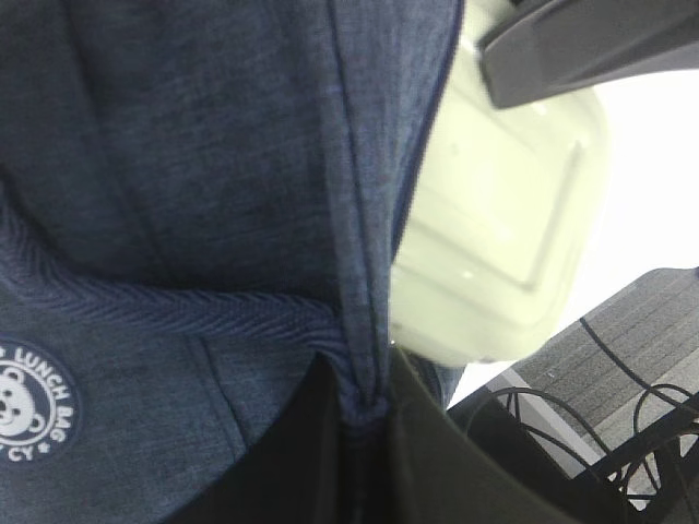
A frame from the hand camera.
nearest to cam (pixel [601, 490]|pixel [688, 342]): Pixel [601, 490].
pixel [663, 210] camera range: 450 mm.
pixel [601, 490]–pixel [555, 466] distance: 66 mm.
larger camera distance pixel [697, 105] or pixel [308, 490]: Pixel [697, 105].
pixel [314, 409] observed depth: 90 mm.
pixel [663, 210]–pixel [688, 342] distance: 1341 mm.
